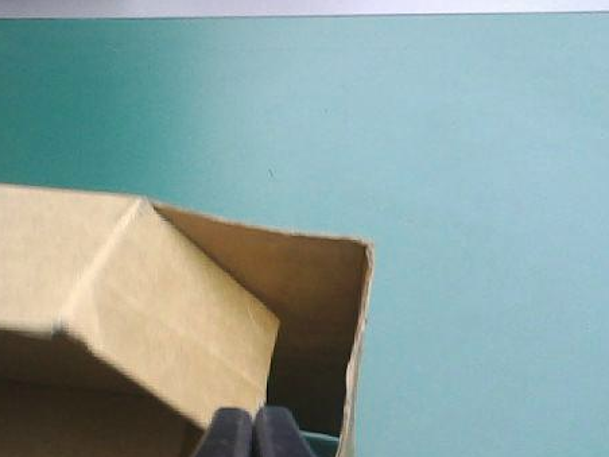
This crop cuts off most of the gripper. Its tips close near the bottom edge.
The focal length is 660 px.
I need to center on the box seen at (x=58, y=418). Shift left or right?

left

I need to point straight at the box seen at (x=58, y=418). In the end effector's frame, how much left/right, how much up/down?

116 mm to the left, then 152 mm down

